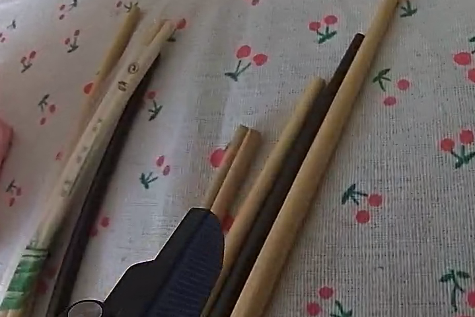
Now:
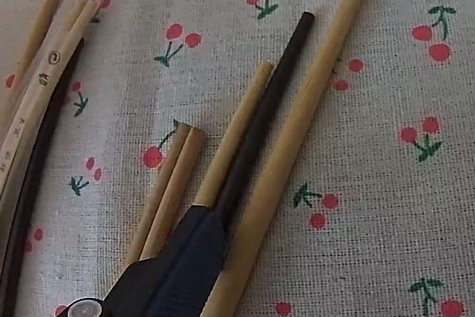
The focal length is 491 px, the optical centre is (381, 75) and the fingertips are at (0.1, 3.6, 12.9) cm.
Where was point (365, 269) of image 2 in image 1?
[401, 260]
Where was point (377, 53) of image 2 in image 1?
[423, 75]
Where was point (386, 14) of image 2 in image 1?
[431, 41]
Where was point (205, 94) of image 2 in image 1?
[268, 106]
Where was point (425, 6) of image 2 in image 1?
[465, 36]
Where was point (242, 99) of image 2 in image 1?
[296, 109]
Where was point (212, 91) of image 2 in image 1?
[275, 103]
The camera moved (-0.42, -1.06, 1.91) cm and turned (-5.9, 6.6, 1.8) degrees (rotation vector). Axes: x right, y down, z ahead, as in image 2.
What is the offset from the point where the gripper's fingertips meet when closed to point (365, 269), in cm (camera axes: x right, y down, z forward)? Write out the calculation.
Same point in image 1: (401, 260)
Lens distortion: noticeable, but triangulation still works here
Without the rotation = (401, 260) rotated by (5.9, -6.6, -1.8) degrees = (349, 205)
Disparity in y = 205 - 269 = -64 px
Pixels from centre = 205 - 75 = 130 px
Depth = (focal length * move down - pixels from centre * move ahead) / disparity = (491 * (-1.06) - 130 * 1.91) / (-64) = (-520.46 - 248.3) / (-64) = -768.76 / (-64) = 12.0 cm
Right of the camera: about -0.4 cm
Down from the camera: about 5.0 cm
From the fingertips = (right, down, depth) - fingertips = (-0.4, 5.0, 12.0) - (0.1, 3.6, 12.9) = (-0.5, 1.4, -0.9) cm
If I closed now, would that point be between the fingertips? maybe
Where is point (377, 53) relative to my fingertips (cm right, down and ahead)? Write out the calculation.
Same point in image 1: (423, 75)
Lens distortion: small
Without the rotation = (423, 75) rotated by (5.9, -6.6, -1.8) degrees = (366, 24)
Disparity in y = 24 - 53 = -29 px
Pixels from centre = 24 - 75 = -51 px
Depth = (focal length * move down - pixels from centre * move ahead) / disparity = (491 * (-1.06) - (-51) * 1.91) / (-29) = (-520.46 - (-97.41)) / (-29) = -423.05 / (-29) = 14.6 cm
Right of the camera = (x - centre x) * depth / focal length = (377 - 381) * 14.6 / 491 = -0.1 cm
Down from the camera = (y - centre y) * depth / focal length = (53 - 75) * 14.6 / 491 = -0.7 cm
From the fingertips = (right, down, depth) - fingertips = (-0.1, -0.7, 14.6) - (0.1, 3.6, 12.9) = (-0.2, -4.3, 1.7) cm
If I closed now, would that point be between the fingertips? no
